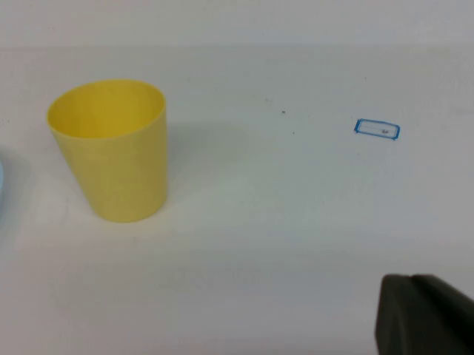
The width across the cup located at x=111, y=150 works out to 6.7 cm.
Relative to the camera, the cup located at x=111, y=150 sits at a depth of 27.0 cm.
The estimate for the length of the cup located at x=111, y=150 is 10.2 cm.
